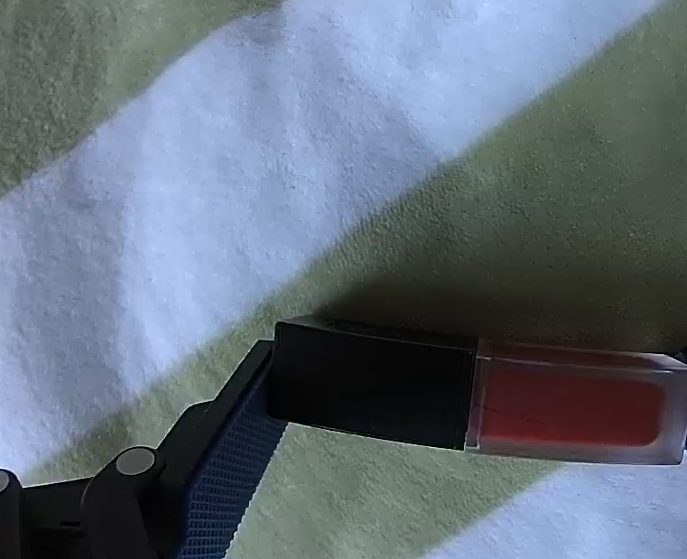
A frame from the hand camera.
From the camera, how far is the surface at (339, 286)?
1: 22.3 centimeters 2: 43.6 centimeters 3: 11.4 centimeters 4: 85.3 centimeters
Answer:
3: 11.4 centimeters
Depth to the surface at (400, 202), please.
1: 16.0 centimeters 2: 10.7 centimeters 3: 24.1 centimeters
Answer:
2: 10.7 centimeters
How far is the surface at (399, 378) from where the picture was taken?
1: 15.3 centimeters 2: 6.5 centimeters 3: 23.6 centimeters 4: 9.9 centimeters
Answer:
4: 9.9 centimeters
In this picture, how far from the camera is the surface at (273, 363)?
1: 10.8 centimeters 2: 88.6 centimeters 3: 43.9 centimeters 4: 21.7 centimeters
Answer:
1: 10.8 centimeters
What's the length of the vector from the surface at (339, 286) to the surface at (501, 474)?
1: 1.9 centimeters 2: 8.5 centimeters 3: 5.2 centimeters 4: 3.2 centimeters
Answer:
3: 5.2 centimeters
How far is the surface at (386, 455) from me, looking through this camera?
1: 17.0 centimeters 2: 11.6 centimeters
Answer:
2: 11.6 centimeters
